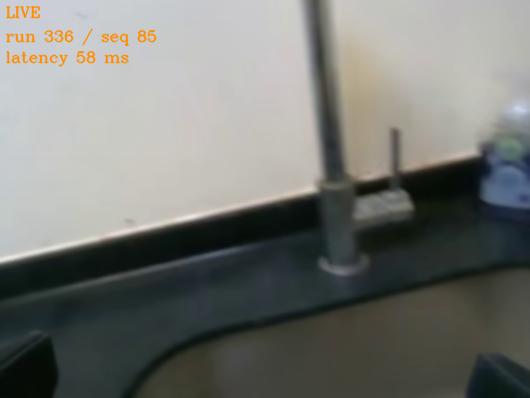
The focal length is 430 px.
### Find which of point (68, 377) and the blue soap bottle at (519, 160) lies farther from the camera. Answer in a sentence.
The blue soap bottle at (519, 160) lies farther out.

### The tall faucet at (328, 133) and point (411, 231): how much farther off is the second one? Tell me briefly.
Roughly 0.101 metres.

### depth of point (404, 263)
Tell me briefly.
Around 0.439 metres.

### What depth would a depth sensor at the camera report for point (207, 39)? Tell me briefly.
About 0.450 metres from the camera.

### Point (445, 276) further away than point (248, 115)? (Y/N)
N.

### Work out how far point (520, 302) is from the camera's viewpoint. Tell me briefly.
Depth: 0.421 metres.

